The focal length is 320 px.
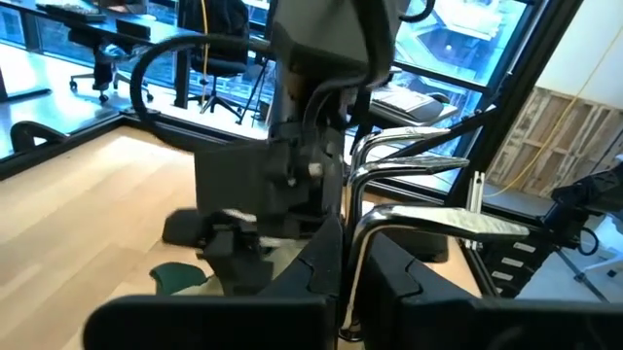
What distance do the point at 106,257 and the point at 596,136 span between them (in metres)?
3.92

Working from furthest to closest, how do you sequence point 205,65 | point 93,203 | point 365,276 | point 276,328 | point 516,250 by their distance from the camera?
point 205,65, point 516,250, point 93,203, point 365,276, point 276,328

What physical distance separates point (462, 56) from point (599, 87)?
118.6 centimetres

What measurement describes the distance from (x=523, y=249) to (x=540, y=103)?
9.940 feet

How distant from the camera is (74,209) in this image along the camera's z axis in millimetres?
422

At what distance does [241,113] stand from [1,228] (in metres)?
2.97

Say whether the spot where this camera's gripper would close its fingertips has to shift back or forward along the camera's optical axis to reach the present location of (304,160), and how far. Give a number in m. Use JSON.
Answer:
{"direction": "forward", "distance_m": 0.047}

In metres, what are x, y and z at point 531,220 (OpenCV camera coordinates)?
(0.492, 0.096, 0.710)

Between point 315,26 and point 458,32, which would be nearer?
point 315,26

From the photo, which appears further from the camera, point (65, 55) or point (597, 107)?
point (65, 55)

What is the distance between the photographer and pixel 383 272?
68 mm

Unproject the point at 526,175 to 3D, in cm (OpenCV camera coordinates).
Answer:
(222.7, -2.7, 328.7)

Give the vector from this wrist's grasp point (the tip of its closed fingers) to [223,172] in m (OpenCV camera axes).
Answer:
(-0.058, -0.022, 0.057)

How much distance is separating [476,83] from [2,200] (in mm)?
3811

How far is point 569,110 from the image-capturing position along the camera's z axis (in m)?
2.93

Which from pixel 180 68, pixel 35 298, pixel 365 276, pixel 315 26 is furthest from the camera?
pixel 180 68

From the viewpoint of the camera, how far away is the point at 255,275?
0.697ft

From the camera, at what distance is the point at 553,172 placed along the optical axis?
3.19 meters

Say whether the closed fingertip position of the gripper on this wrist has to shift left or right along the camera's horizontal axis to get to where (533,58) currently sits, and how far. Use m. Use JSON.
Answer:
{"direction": "right", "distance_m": 0.359}

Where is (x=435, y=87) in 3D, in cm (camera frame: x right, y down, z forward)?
(133.4, -100.4, 345.6)

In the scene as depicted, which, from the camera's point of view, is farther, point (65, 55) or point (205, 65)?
point (65, 55)

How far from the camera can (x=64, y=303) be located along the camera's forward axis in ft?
1.02

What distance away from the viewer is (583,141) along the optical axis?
9.856ft

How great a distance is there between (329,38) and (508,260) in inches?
28.74

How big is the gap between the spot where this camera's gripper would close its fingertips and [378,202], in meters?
0.55

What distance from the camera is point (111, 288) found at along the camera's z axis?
33.7 cm

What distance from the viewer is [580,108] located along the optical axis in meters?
2.89
